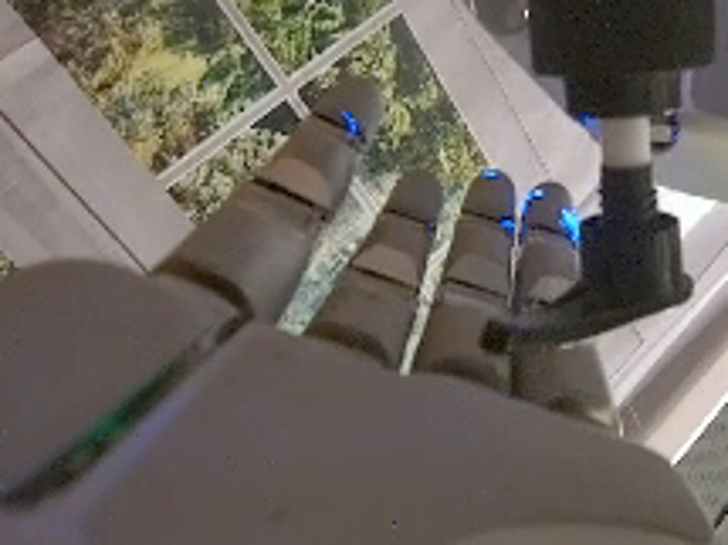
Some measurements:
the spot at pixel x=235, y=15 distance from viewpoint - 24.1 inches
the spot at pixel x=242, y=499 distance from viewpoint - 2.5 inches
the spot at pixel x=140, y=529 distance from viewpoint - 2.4 inches
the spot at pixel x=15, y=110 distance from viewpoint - 22.8 inches
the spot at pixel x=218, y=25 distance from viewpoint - 24.1 inches
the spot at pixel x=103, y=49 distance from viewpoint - 23.2 inches
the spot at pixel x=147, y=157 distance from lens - 24.2 inches
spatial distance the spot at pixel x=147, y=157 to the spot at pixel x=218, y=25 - 4.1 inches
